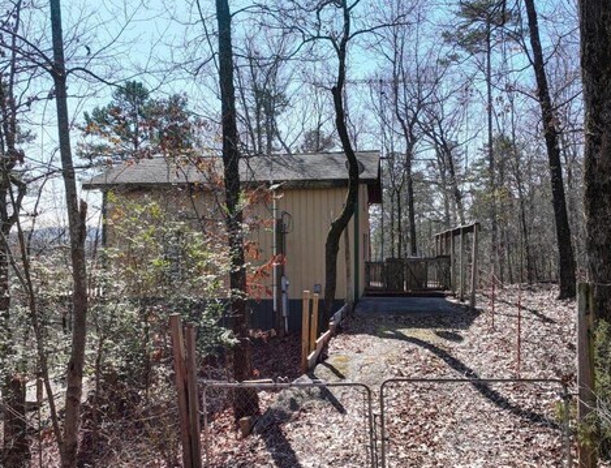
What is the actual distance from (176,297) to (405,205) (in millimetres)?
33996

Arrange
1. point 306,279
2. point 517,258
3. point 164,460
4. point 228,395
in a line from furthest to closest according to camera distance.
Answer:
1. point 517,258
2. point 306,279
3. point 228,395
4. point 164,460

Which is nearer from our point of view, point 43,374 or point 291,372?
point 43,374

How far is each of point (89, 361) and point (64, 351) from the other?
38 centimetres

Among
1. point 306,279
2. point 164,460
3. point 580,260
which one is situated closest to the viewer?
point 164,460

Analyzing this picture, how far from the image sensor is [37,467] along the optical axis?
7743 mm

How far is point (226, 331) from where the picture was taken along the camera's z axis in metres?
7.09

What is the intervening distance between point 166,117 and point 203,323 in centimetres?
281

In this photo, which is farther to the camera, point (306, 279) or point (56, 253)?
point (306, 279)

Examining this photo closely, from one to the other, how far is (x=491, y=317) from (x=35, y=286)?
9028 mm

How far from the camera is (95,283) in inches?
245

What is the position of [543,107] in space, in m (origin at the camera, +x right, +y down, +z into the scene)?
(5.23, -2.77, 11.41)

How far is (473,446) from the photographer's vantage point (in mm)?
5115

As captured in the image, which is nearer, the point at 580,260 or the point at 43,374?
the point at 43,374

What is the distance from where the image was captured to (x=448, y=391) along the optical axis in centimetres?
672

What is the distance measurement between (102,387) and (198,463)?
105 inches

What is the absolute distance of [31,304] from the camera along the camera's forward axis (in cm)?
480

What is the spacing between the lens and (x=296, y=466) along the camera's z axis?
4.95m

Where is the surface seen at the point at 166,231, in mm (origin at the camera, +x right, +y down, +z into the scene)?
(-1930, -34, 6978)

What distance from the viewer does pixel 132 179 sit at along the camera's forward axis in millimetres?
13966

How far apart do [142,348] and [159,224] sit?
175 cm

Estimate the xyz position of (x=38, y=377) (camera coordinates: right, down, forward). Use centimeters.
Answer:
(-290, 156, 538)

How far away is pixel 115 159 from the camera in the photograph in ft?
18.1
